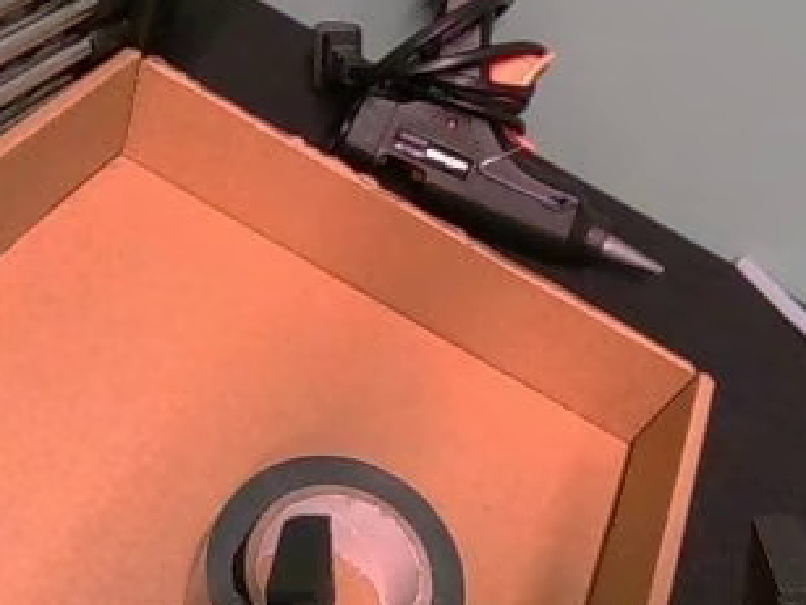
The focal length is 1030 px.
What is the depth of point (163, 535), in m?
0.249
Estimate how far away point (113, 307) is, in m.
0.290
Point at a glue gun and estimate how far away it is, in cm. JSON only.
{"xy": [433, 124], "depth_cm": 35.5}
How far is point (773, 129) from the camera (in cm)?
38.1
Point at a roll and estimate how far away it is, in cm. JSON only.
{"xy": [391, 535], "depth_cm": 25.1}
